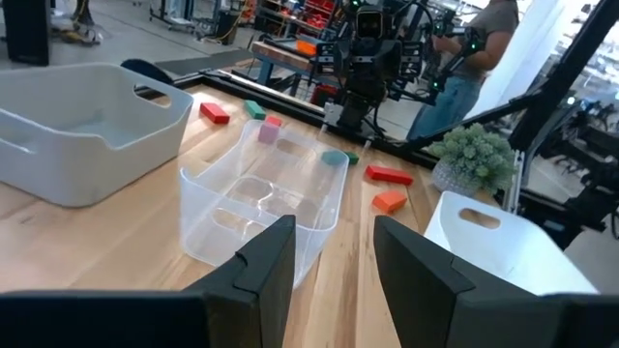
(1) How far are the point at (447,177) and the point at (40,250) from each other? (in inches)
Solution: Approximately 23.6 inches
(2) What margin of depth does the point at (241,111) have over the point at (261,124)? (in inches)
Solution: Approximately 10.3 inches
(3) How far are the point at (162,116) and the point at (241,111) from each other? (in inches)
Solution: Approximately 9.8 inches
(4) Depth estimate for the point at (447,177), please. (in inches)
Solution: Approximately 23.8 inches
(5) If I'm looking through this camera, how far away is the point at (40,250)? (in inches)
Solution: Approximately 9.6 inches
